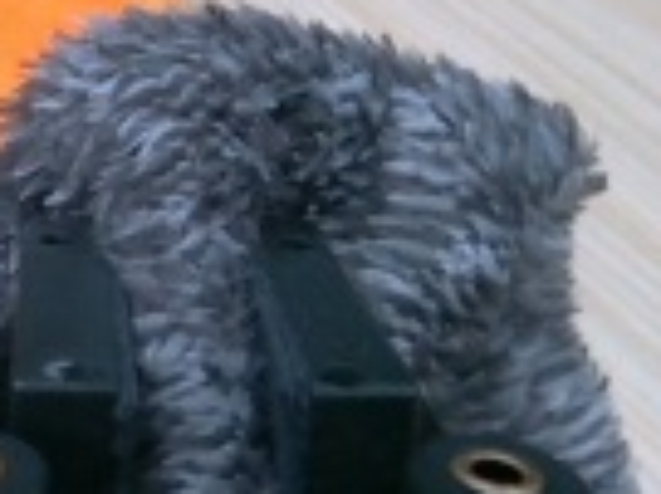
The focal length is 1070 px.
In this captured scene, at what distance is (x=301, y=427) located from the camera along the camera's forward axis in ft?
0.249

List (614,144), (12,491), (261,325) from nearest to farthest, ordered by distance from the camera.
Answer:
(12,491) < (261,325) < (614,144)

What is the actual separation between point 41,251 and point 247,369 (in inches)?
0.79

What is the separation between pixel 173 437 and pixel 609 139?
271 mm

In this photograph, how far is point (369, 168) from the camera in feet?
0.324

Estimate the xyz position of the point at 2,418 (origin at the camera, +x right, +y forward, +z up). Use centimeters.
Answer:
(-2.4, 7.5, -1.3)

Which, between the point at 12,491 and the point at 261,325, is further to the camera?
the point at 261,325

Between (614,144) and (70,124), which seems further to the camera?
(614,144)

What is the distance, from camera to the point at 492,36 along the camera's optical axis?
0.364m

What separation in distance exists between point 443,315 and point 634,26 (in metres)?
0.306

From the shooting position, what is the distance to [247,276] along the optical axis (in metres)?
0.092

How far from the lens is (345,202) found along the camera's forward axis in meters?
0.099

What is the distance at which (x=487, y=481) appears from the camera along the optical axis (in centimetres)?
7.5

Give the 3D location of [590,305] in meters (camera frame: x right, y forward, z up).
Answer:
(0.060, 0.284, -0.014)

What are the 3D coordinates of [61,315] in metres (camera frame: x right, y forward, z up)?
(-0.021, 0.080, -0.005)

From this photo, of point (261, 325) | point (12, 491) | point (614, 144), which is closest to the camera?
point (12, 491)

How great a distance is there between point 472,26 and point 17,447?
1.033 feet

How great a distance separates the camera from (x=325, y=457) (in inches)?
2.96

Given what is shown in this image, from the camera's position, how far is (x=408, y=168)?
0.323 feet

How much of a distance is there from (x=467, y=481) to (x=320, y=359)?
1.2 centimetres

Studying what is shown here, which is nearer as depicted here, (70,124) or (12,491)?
(12,491)

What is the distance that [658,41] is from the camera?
378 millimetres
